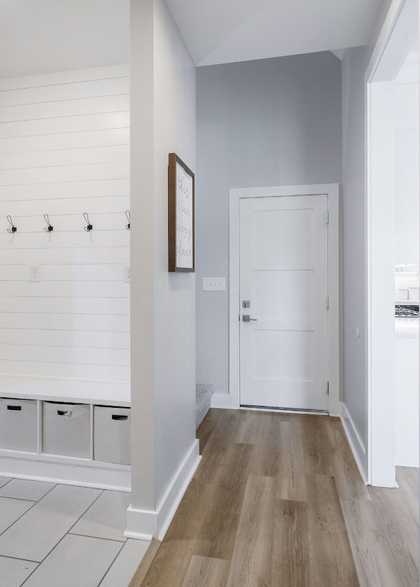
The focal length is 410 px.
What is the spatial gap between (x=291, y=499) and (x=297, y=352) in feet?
5.25

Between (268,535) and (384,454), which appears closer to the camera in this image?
(268,535)

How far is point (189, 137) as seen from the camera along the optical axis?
8.17 ft

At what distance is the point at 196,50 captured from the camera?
2481 millimetres

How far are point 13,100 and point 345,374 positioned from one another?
3.33 meters

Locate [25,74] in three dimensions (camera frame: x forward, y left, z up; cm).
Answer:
(288, 132, 156)

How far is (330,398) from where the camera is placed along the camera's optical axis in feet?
11.7

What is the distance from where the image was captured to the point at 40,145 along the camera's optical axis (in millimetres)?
2894

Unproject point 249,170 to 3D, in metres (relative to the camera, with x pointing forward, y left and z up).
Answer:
(3.70, -0.35, 1.11)

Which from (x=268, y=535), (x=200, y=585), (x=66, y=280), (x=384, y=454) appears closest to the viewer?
(x=200, y=585)

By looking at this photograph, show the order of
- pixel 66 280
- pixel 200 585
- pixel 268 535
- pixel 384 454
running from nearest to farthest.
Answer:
pixel 200 585
pixel 268 535
pixel 384 454
pixel 66 280

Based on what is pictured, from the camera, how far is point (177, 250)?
2.10 metres

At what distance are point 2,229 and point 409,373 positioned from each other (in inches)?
115

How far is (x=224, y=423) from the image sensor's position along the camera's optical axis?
3354 millimetres

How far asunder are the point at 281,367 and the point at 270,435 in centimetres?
74

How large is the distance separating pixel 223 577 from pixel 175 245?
4.76 feet

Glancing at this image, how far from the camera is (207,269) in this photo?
12.4 ft

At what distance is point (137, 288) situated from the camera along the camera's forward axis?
1.84m

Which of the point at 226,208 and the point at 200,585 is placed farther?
the point at 226,208

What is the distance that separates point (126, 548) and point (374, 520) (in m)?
1.18

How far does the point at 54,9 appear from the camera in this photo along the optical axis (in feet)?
7.00

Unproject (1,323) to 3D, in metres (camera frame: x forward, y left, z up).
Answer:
(3.00, 1.54, -0.22)
